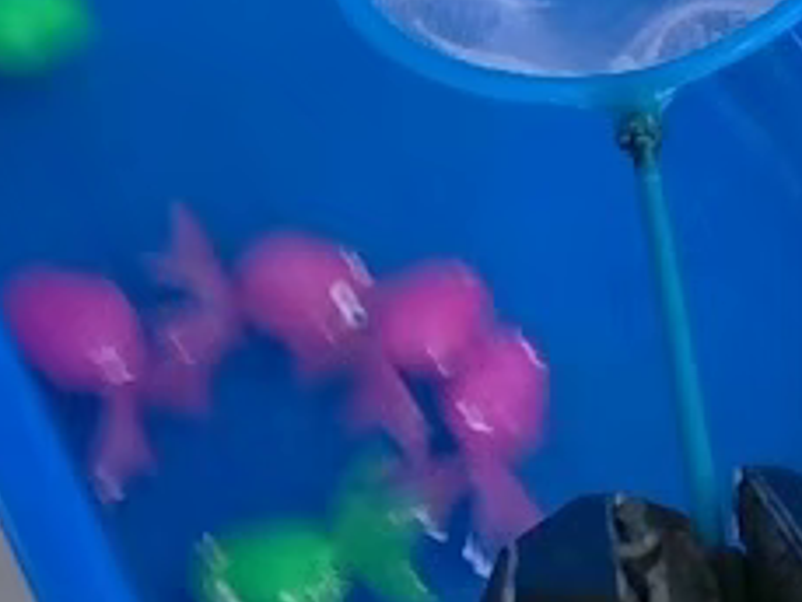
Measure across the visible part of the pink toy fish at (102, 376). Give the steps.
Physical span ≈ 3.7 cm
Edge pixels: (45, 268), (149, 463)
Span in pixels = √((149 − 45)² + (463 − 268)²) = 221 px
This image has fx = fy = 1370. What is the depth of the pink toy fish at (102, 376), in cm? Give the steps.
Depth = focal length × physical span ÷ span in pixels = 1370 × 3.7 ÷ 221 = 22.9 cm
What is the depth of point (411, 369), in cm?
23.1
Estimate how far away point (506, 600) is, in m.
0.074
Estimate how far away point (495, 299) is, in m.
0.243
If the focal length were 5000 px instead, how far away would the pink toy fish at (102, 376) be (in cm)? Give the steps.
Depth = focal length × physical span ÷ span in pixels = 5000 × 3.7 ÷ 221 = 83.7 cm
